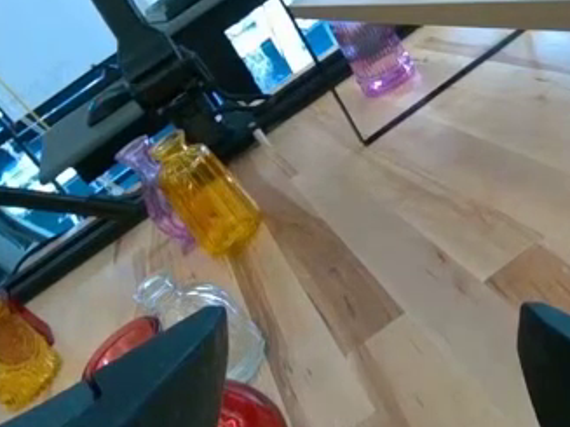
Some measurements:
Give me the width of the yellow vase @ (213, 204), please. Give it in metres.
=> Around 0.059 m.
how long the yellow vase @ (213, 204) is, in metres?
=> Around 0.117 m.
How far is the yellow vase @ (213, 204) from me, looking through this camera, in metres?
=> Around 0.505 m.
